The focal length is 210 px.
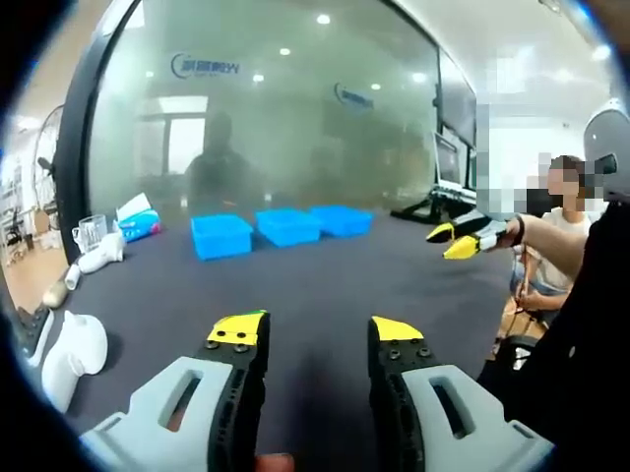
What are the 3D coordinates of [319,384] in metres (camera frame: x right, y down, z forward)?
(-0.002, 0.130, 0.139)

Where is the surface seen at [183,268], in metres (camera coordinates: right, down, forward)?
(-0.246, 0.070, 0.307)

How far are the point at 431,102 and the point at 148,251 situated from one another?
1.689 metres

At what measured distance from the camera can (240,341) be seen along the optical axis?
0.075 m

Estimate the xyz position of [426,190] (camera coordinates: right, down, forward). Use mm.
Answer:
(718, -271, 1295)

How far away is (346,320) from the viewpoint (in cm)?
22.9

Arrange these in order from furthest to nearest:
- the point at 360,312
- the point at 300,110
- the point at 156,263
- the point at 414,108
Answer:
the point at 414,108
the point at 300,110
the point at 156,263
the point at 360,312

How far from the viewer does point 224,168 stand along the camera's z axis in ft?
1.931

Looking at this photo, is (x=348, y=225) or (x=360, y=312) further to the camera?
(x=348, y=225)

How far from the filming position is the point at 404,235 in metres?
0.595

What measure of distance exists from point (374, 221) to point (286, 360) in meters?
0.648

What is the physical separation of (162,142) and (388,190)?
40.22 inches

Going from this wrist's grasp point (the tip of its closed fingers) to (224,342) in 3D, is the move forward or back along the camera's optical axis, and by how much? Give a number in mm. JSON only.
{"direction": "back", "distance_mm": 52}

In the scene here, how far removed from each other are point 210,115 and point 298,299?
597 mm

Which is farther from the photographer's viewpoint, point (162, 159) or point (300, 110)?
point (300, 110)

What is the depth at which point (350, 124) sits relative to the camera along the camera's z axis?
81.4 centimetres

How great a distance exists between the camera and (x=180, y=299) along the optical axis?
0.739 feet

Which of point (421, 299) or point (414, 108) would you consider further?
point (414, 108)

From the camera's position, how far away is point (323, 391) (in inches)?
5.20

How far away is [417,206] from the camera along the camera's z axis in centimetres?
81.2

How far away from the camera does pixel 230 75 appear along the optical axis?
495 mm

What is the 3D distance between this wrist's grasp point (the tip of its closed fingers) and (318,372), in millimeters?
81

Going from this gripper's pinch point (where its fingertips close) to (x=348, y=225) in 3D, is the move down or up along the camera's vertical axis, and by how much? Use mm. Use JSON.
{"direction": "up", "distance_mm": 61}

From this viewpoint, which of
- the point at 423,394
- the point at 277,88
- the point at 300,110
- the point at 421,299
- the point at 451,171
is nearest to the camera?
the point at 423,394

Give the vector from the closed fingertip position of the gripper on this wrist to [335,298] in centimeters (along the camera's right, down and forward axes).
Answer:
(2.0, 4.3, 14.9)

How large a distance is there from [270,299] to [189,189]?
0.488 metres

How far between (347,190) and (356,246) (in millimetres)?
462
